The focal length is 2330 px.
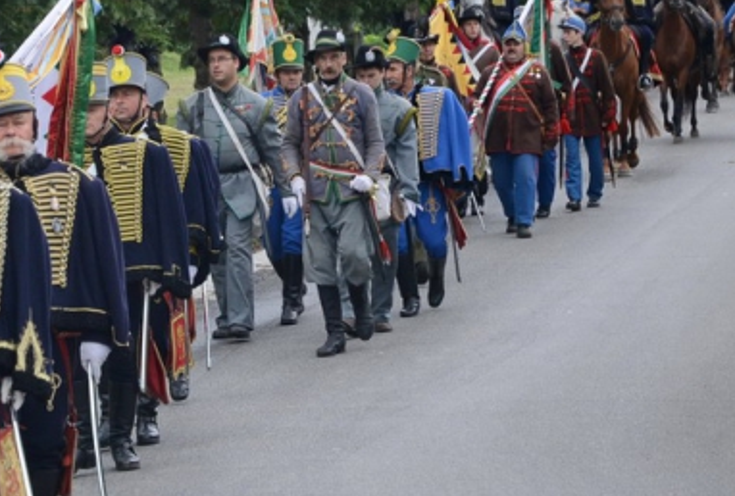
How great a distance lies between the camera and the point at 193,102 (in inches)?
639

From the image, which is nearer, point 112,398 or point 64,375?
point 64,375

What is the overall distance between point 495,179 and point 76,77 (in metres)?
10.8

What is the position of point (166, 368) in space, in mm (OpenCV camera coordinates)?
(-1033, 618, 11949)

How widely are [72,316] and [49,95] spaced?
6.69 feet

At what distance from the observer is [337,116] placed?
15.4 meters

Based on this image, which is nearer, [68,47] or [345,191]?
[68,47]

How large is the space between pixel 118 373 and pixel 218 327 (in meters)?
4.77

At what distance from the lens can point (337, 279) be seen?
1521 cm

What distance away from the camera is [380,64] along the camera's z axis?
53.8ft

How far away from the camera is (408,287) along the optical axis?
16.7 m

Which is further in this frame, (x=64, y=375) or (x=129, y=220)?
(x=129, y=220)

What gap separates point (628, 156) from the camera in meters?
26.6

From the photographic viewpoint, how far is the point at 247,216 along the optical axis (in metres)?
16.1

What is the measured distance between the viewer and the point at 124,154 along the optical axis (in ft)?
38.5

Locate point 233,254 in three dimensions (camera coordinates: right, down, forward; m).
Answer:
(-0.92, 0.05, 16.04)

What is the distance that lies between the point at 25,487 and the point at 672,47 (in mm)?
21370

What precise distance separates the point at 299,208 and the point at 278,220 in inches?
48.7

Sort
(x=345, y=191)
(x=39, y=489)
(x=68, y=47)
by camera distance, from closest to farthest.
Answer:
(x=39, y=489) → (x=68, y=47) → (x=345, y=191)

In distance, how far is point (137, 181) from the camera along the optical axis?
461 inches

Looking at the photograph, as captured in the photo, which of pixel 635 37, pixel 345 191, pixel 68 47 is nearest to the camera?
pixel 68 47

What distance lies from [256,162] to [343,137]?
109 centimetres

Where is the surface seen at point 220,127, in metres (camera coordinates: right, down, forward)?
(-1.02, -0.83, 16.05)
